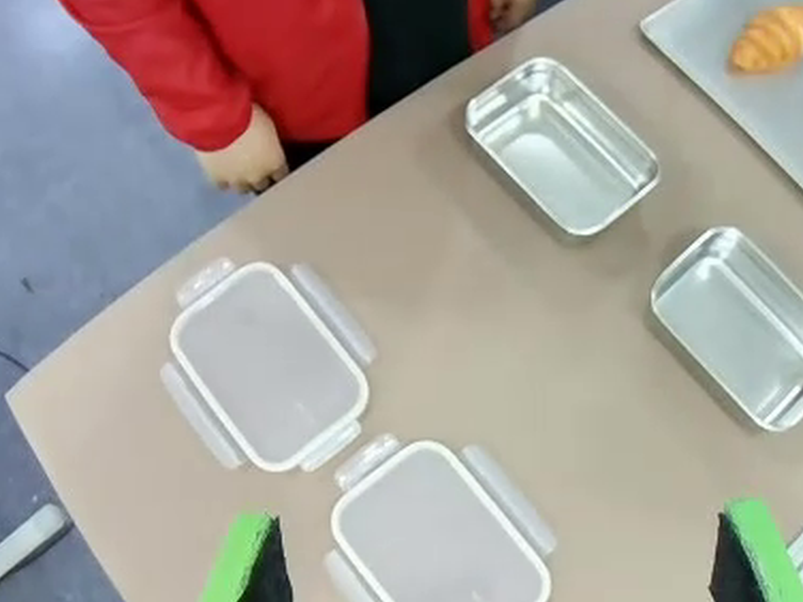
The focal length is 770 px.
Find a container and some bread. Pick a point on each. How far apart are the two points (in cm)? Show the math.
Container: pixel (560, 150), depth ≈ 79.6 cm
Bread: pixel (774, 39), depth ≈ 82.7 cm
Difference in the image plane ≈ 29.6 cm
Depth difference = 82.7 − 79.6 = 3.1 cm
Distance = √(difference in the image plane² + depth difference²) = √(29.6² + 3.1²) = 29.8 cm
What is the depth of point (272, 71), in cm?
70.1
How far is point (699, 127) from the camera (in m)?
0.82
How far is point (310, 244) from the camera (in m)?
0.74
